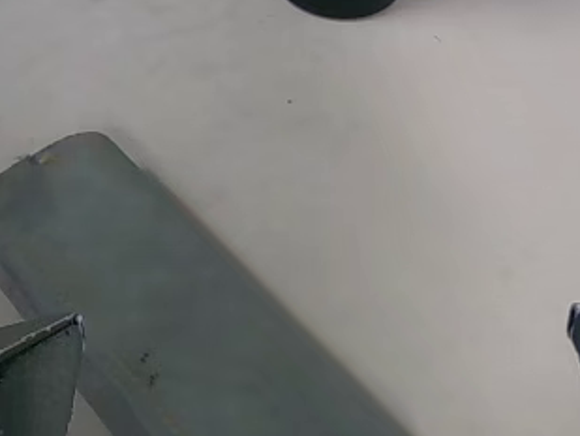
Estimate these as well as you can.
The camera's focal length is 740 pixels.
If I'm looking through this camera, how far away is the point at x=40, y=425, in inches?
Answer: Around 3.4 in
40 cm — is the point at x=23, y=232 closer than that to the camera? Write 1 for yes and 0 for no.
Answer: 1
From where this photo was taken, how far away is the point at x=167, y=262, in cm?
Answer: Around 20.9 cm
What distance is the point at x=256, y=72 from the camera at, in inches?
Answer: Around 10.9 in
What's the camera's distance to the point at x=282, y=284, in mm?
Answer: Around 228 mm
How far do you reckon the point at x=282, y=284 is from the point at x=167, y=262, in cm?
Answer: Around 3.8 cm
